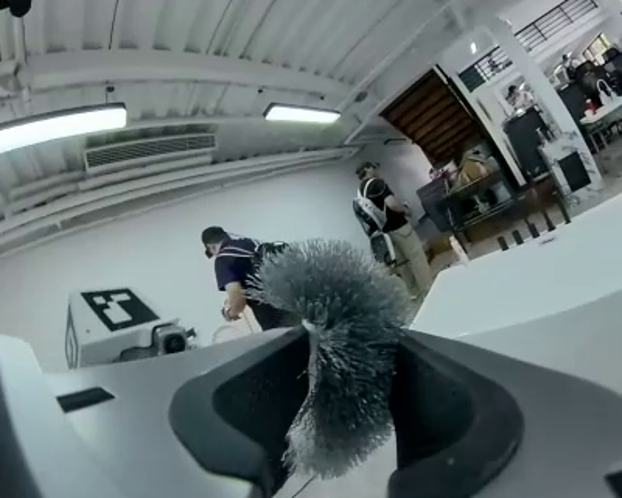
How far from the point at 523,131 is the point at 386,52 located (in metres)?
2.08

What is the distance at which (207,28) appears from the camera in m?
1.18

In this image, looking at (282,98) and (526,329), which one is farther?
(282,98)

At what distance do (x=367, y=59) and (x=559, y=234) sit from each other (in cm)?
269.6

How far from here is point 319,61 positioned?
6.486ft

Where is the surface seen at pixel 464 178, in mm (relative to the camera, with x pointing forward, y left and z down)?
(2704, -2098, -934)

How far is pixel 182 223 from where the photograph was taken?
2.56m

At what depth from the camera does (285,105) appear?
2000 millimetres

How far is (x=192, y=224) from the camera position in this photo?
2613mm

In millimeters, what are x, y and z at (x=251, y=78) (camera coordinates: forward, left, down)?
(1682, 558, -1416)

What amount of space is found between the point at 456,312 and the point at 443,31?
3.40m

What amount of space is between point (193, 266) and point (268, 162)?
5.074 feet

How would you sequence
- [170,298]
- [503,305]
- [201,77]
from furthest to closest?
[170,298] → [201,77] → [503,305]

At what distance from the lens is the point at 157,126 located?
6.019ft

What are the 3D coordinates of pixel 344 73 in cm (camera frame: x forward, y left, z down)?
(232.4, -34.7, -208.9)

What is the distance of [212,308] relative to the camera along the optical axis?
2510 mm

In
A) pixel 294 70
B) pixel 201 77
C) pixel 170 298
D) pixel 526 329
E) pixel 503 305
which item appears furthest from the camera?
pixel 170 298

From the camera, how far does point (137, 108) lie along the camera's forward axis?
153.0 centimetres

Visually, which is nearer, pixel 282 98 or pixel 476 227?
pixel 282 98

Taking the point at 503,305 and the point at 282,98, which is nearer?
the point at 503,305

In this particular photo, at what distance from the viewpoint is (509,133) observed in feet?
7.24

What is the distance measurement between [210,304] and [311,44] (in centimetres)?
281.7

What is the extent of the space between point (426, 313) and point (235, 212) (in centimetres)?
249.1
